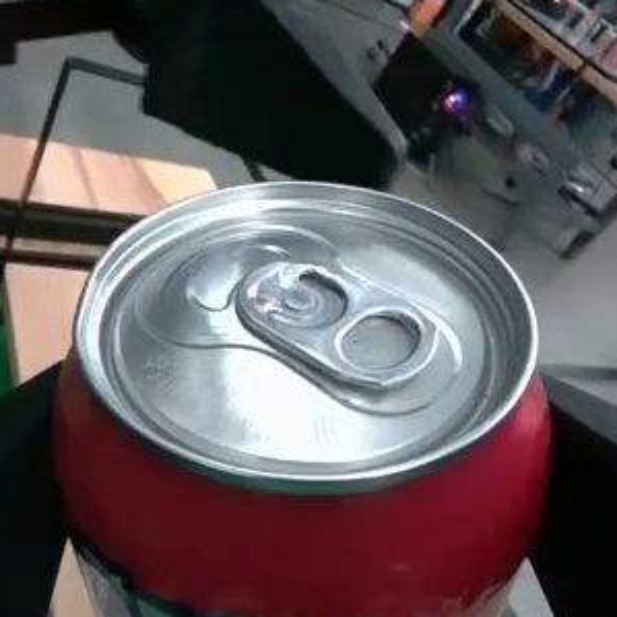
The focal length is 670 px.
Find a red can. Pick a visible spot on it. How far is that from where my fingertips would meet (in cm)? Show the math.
Where the fingertips would meet: at (304, 396), depth ≈ 10.9 cm
Red can: at (304, 417), depth ≈ 6.9 cm
Forward = object depth - fingertip depth = 6.9 - 10.9 = -4.0 cm
Right of the fingertips ≈ -0.4 cm
Down from the fingertips ≈ -0.5 cm
Straight-line distance = √(forward² + right² + down²) = √((-4.0)² + (-0.4)² + (-0.5)²) = 4.1 cm
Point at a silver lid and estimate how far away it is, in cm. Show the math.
Position in the image: (308, 318)
Opposite edges: (75, 326), (534, 349)
Span in the image = √((534 - 75)² + (349 - 326)²) = 460 px
True span ≈ 5.2 cm
Distance = focal length · true span / span in the image = 670 · 5.2 / 460 = 7.6 cm
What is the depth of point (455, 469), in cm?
6.7
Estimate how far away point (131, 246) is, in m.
0.088
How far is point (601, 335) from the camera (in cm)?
279.3
